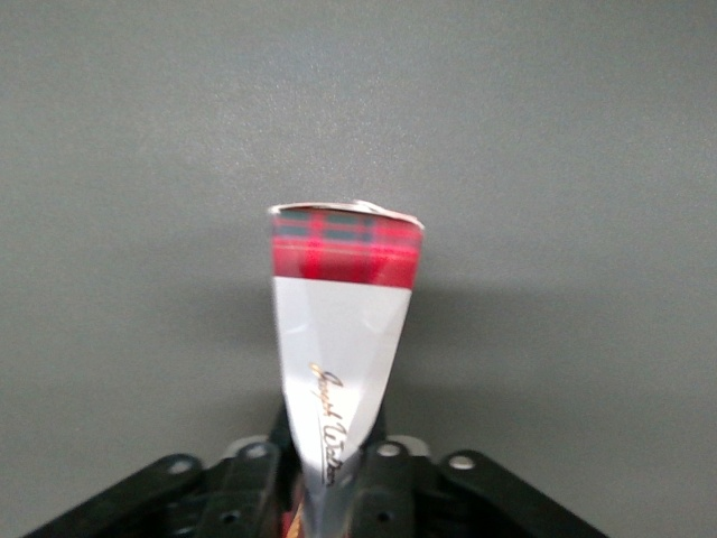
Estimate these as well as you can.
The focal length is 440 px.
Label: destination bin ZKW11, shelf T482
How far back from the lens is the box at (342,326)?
approximately 0.113 m
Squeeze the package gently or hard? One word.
Gently
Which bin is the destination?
The destination is bin ZKW11.
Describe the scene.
A black gripper holds a white package with a red tartan band and script lettering on it. Behind it is a plain grey surface with soft shadows.
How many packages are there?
Just one.
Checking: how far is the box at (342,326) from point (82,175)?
approximately 0.180 m
